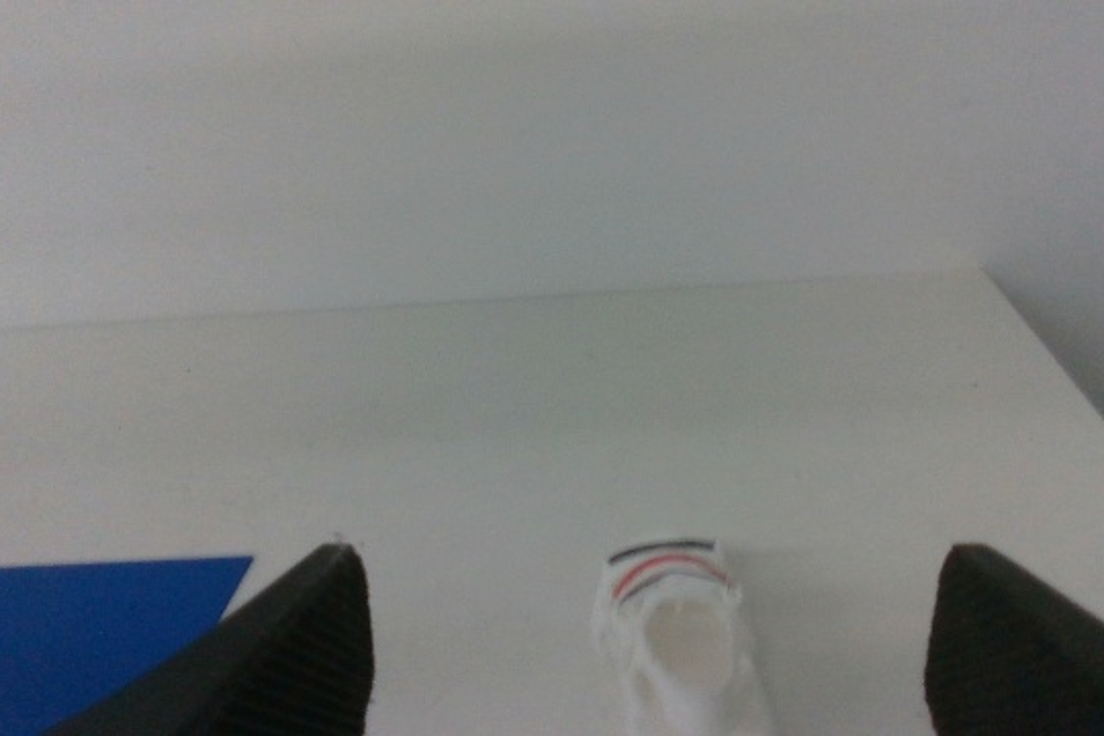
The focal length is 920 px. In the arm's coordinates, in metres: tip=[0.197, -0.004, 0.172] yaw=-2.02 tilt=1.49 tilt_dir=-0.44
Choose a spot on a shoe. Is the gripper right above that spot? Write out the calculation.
Shoe: at (675, 618)
Going straight down, the gripper lands: below the picture
Gap right in the picture ≈ 0.007 m
Gap up in the picture ≈ 0.147 m
Picture right, in the arm's axes = (cos(yaw), sin(yaw)) = (cos(-2.02), sin(-2.02)) = (-0.434, -0.901)
Picture up, in the arm's axes = (-sin(yaw), cos(yaw)) = (0.901, -0.434)
Move = gap right × picture right + gap up × picture up = 0.007 × (-0.434, -0.901) + 0.147 × (0.901, -0.434) = (0.129, -0.070) m
New position = tip + move = (0.197, -0.004) + (0.129, -0.070) = (0.326, -0.074) m
Distance to move = √(0.129² + (-0.070)²) = 0.147 m
Lined up (within 0.02 m)? 0.147 ≥ 0.02, so no
